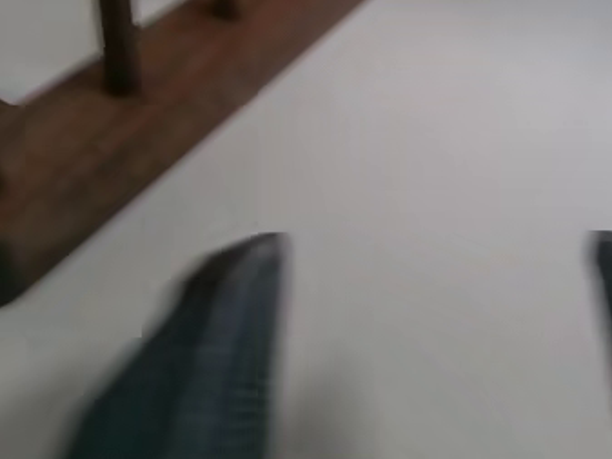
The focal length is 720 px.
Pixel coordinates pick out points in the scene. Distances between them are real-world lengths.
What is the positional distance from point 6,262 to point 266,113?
0.256ft

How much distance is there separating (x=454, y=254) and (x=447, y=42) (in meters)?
0.09

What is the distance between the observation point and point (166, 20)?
0.606ft

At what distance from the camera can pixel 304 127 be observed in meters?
0.19

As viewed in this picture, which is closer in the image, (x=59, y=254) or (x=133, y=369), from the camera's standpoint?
(x=133, y=369)

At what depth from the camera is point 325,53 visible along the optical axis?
0.697 ft

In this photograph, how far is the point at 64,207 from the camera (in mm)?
150

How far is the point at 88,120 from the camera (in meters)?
0.16

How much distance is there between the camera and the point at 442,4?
0.24 m

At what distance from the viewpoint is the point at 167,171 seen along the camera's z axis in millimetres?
176

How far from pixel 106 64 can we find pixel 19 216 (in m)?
0.04

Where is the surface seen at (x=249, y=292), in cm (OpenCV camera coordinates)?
(-0.7, 0.8, 8.9)

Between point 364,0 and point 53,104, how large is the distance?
11.2 centimetres

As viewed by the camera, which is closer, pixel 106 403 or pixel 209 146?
pixel 106 403

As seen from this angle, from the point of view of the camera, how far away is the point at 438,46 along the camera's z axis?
22.1 centimetres

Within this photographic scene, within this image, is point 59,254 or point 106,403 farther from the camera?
point 59,254

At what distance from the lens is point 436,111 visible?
0.20m

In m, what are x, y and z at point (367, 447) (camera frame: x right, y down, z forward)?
(0.012, 0.040, 0.135)

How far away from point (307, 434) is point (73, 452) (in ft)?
0.24

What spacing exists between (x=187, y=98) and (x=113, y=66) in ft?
0.06

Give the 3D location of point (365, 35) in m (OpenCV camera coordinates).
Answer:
(0.019, -0.061, 0.220)
